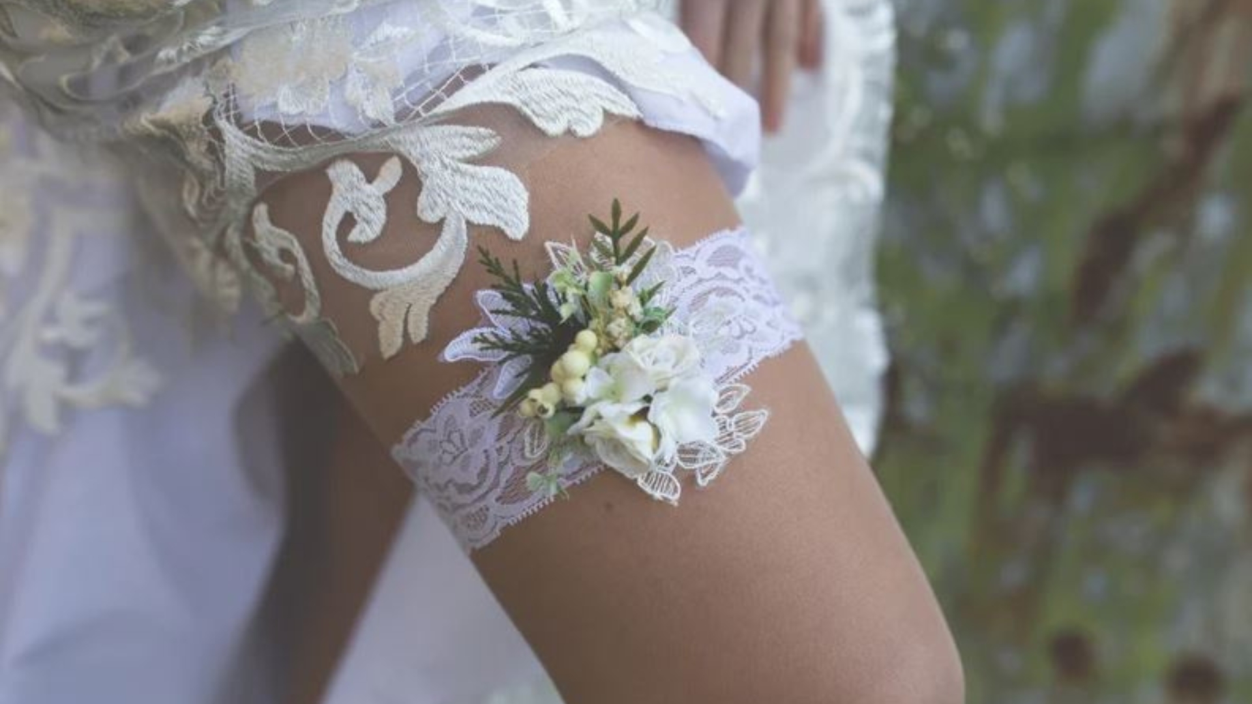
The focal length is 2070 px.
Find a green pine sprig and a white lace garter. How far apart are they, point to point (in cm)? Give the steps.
Green pine sprig: at (623, 240), depth ≈ 82.9 cm
White lace garter: at (508, 442), depth ≈ 82.7 cm
Difference across the image ≈ 9.3 cm
Depth difference = 82.9 - 82.7 = 0.2 cm
Total distance = √(difference across the image² + depth difference²) = √(9.3² + 0.2²) = 9.3 cm
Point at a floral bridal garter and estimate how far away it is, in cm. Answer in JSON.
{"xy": [598, 375], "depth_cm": 80.0}
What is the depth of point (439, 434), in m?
0.842
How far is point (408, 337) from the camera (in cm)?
83.6
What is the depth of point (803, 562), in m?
0.830
